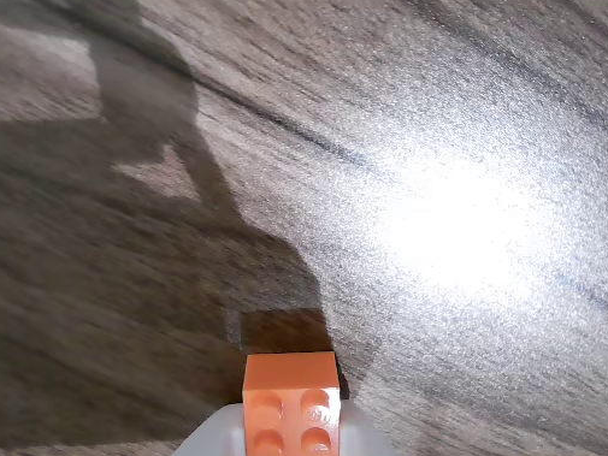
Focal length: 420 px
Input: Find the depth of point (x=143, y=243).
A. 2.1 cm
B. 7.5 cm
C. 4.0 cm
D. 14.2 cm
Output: B. 7.5 cm
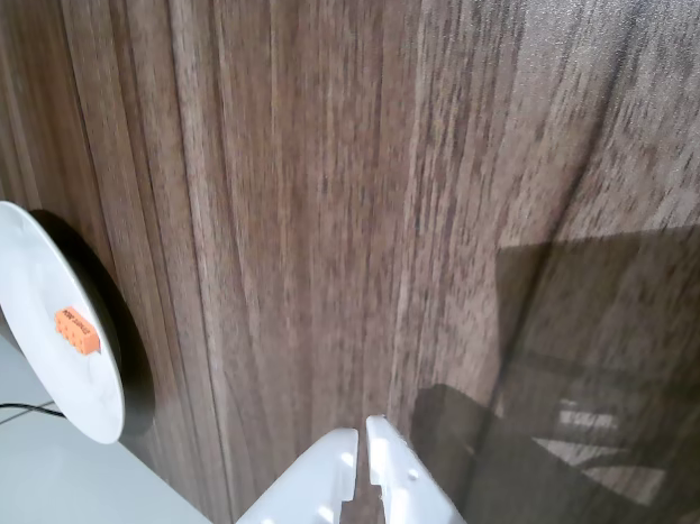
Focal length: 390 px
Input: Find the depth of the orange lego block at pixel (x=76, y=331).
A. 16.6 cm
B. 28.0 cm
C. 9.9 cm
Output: B. 28.0 cm
